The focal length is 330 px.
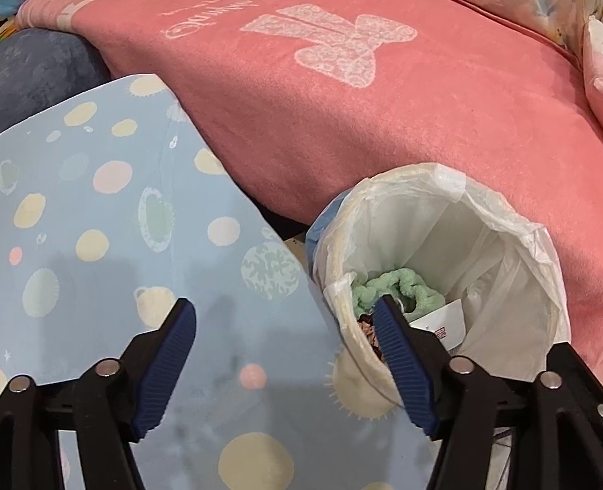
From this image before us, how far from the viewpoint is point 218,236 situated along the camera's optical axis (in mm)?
283

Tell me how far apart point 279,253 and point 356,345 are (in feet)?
0.337

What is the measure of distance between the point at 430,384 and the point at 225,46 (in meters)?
0.442

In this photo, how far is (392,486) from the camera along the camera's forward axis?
7.64 inches

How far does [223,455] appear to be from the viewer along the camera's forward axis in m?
0.196

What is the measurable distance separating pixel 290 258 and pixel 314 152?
17.3 cm

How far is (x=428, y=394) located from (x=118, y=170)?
1.129ft

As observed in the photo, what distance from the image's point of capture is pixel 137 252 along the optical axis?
0.264m

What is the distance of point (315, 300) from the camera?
0.870ft

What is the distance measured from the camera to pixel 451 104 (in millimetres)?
368

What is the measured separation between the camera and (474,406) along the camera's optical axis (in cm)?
6.3

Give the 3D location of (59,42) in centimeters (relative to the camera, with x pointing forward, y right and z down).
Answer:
(47.3, -52.7, -43.0)

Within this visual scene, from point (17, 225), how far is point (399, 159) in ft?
1.395

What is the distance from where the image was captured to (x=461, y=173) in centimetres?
31.5

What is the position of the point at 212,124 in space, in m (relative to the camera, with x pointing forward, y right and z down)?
(0.467, -0.135, -0.183)

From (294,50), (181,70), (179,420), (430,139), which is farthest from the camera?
(181,70)

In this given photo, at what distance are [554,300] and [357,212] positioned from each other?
228 mm

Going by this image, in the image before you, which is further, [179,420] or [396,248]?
[396,248]

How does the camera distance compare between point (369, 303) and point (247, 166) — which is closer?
point (369, 303)

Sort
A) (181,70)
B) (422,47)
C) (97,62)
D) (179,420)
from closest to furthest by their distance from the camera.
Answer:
(179,420)
(181,70)
(422,47)
(97,62)

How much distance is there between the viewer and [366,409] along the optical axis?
224 mm

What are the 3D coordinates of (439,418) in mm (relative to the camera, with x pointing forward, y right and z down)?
(66, 33, 42)

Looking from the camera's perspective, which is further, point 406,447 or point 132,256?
point 132,256
